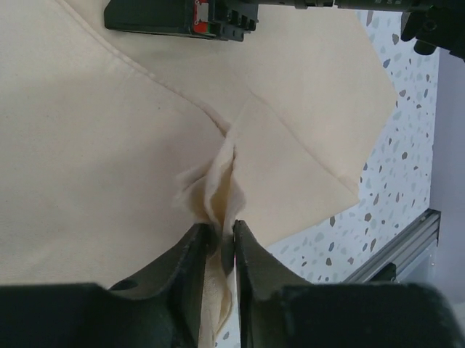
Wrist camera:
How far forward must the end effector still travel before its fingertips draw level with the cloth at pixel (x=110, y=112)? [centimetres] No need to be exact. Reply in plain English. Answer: The forward offset of the cloth at pixel (x=110, y=112) from the gripper's fingertips along the gripper's axis is 11 centimetres.
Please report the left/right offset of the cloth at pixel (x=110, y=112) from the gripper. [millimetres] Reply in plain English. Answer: The left/right displacement of the cloth at pixel (x=110, y=112) relative to the tool tip is 92 millimetres to the left.
